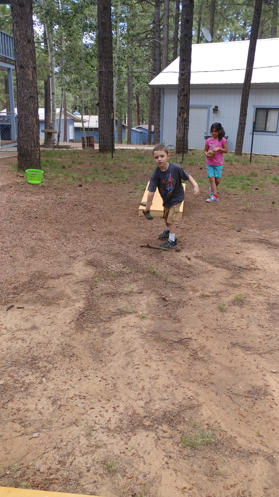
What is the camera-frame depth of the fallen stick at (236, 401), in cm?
244.5
